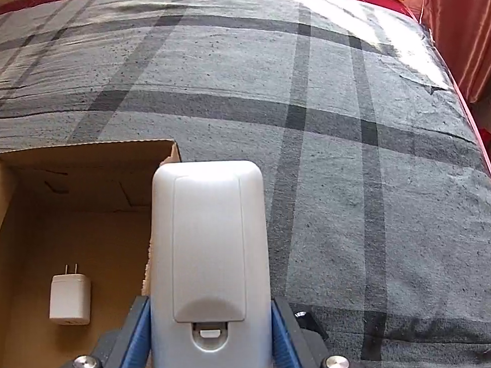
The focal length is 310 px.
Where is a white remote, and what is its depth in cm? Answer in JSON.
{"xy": [210, 278], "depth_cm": 10.5}
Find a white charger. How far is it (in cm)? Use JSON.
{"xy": [71, 289], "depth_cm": 29.6}
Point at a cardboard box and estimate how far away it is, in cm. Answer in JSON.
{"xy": [54, 208], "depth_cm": 36.9}
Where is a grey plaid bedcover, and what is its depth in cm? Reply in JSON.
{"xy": [389, 240], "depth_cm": 32.7}
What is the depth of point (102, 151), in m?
0.279
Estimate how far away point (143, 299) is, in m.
0.111
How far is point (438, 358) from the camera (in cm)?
24.9
